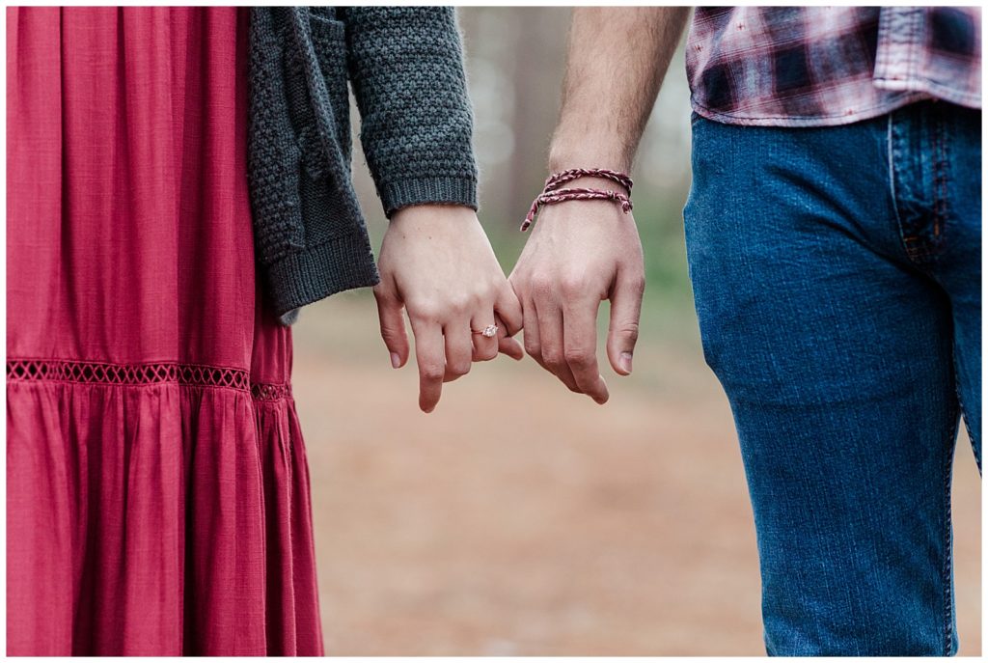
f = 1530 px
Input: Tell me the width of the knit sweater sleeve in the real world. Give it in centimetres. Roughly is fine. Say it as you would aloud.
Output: nine centimetres
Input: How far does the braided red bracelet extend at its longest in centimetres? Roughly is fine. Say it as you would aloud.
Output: nine centimetres
